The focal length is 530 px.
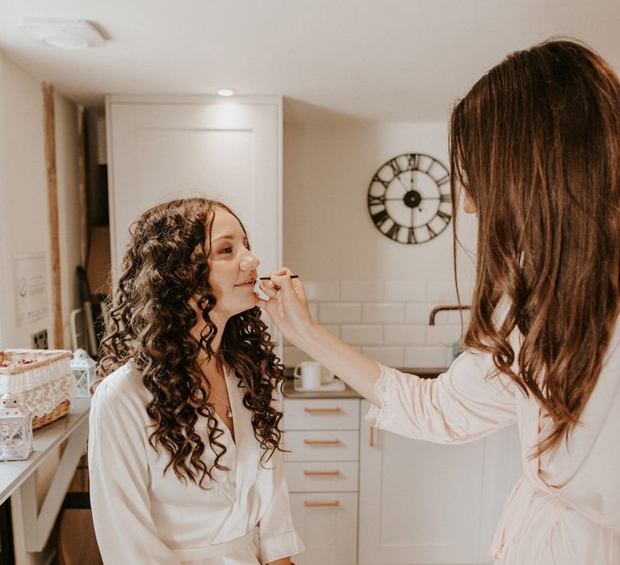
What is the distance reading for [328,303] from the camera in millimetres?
3256

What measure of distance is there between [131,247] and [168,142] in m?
1.38

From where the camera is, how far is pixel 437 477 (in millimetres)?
2785

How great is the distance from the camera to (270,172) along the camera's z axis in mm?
2664

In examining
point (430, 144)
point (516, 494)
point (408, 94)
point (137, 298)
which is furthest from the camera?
point (430, 144)

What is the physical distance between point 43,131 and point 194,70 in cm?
78

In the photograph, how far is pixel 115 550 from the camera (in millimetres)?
1215

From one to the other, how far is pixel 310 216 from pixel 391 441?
4.52 feet

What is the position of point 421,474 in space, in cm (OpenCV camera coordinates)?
(58, 100, 278)

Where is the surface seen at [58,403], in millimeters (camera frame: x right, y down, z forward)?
(-854, 413, 1805)

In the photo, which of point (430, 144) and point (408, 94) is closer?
point (408, 94)

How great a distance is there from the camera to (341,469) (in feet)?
9.00

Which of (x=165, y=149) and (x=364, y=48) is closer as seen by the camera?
(x=364, y=48)

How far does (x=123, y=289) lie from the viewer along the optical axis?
1.42 m

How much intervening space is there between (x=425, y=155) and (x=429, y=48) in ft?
4.26

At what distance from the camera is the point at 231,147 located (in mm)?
2641

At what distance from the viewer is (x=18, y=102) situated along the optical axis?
2.13m

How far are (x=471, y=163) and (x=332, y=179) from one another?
2314 millimetres

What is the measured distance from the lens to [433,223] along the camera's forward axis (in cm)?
323

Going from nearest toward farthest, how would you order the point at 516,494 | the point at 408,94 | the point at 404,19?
the point at 516,494, the point at 404,19, the point at 408,94

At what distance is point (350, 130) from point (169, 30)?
1.61 metres

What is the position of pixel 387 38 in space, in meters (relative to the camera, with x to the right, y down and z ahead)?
(0.26, -0.83, 1.80)
